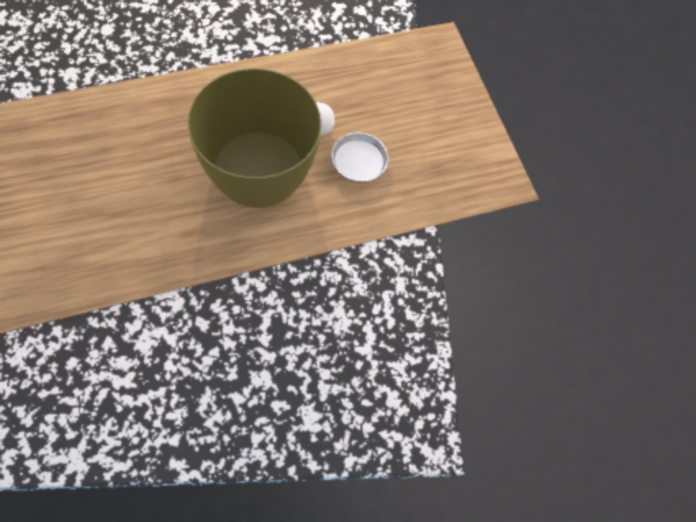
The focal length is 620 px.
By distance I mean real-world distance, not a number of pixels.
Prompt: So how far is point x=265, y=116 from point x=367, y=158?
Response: 13.5 centimetres

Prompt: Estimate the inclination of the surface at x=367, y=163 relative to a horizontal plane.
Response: 0 degrees

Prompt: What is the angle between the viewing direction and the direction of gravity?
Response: 24 degrees

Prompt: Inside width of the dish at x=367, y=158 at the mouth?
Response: 6.7 centimetres

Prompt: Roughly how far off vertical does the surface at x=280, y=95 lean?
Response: 7 degrees

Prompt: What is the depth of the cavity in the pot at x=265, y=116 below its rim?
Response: 9.5 centimetres

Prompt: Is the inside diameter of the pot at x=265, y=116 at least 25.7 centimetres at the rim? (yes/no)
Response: no

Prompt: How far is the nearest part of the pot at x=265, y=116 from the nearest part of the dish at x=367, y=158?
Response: 3.1 centimetres

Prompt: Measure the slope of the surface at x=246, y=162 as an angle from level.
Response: 0 degrees

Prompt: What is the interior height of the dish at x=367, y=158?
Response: 1.0 centimetres

